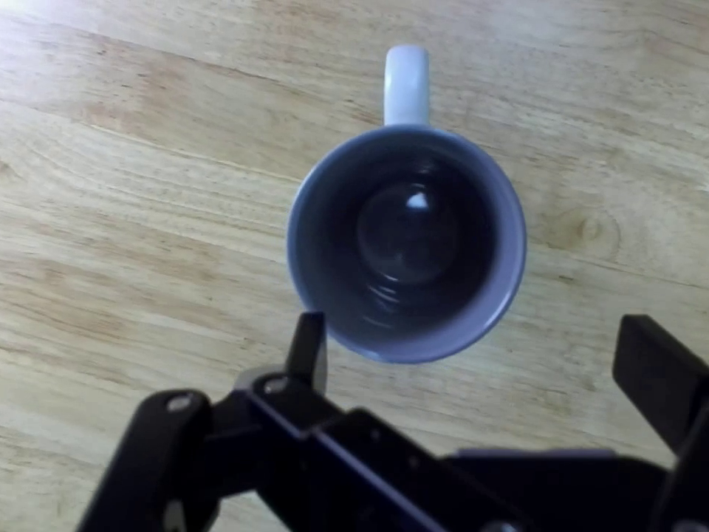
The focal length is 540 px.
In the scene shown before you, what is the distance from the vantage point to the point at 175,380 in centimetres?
34.4

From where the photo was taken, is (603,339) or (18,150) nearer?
(603,339)

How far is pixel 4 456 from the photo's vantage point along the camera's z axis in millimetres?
364

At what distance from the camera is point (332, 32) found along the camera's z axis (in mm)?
308

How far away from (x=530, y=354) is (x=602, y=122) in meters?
0.14

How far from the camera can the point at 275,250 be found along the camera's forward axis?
0.33m

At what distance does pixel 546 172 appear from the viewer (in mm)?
304

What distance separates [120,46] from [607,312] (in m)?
0.32

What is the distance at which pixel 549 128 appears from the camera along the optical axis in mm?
301

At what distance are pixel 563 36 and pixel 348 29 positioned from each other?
11.9cm

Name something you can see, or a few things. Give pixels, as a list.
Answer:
- cup (406,243)

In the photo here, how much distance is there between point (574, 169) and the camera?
30.2 centimetres

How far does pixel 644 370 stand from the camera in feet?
0.46

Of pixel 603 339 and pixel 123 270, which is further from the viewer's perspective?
pixel 123 270

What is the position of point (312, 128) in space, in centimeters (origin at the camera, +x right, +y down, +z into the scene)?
(-2.4, -8.0, 31.6)

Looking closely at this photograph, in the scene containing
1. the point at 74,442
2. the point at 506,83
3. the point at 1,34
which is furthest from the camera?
the point at 74,442

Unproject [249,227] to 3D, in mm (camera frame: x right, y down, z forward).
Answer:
(-62, -23, 327)

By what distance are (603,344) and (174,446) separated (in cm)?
27.9
